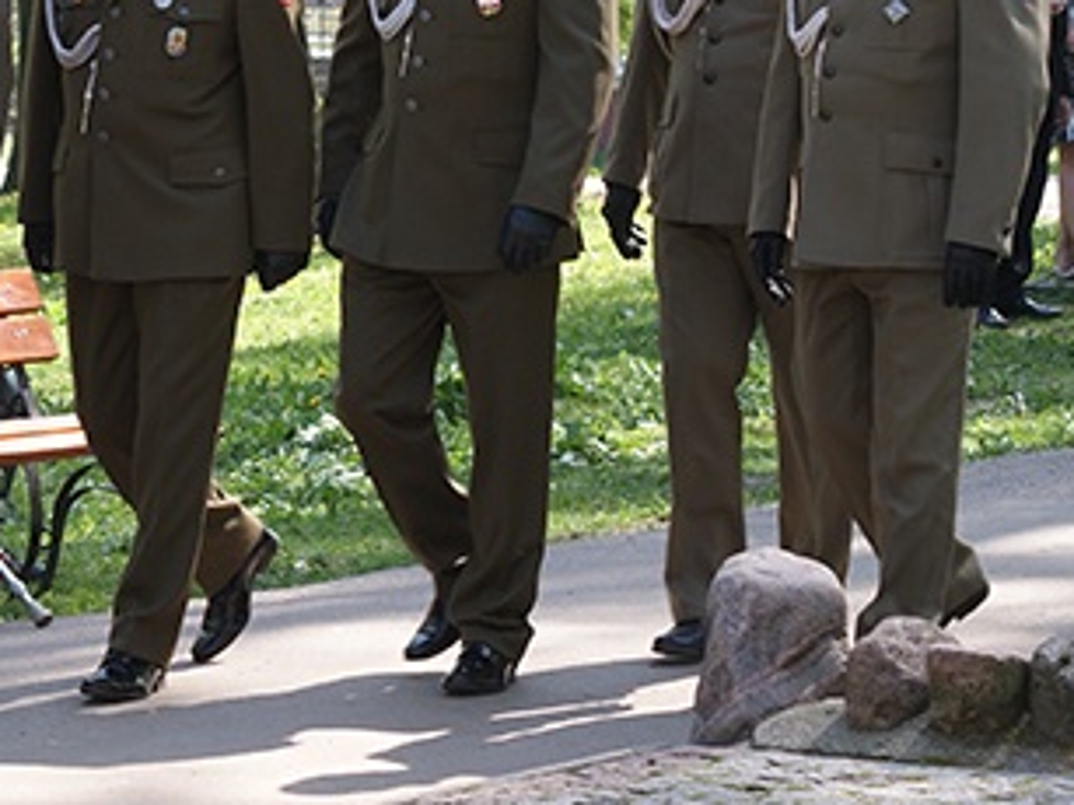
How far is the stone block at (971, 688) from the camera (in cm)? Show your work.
Opposite edges: (928, 693), (1027, 693)
Physical size: about 20.1 cm
Apparent size = 1027 - 928 = 99 px
Focal length: about 4000 px
Depth = focal length * physical size / apparent size = 4000 * 20.1 / 99 = 812.1 cm
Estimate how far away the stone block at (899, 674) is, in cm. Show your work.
Opposite edges: (893, 618), (893, 729)
Physical size: about 22.8 cm
Apparent size = 729 - 618 = 111 px
Depth = focal length * physical size / apparent size = 4000 * 22.8 / 111 = 821.6 cm
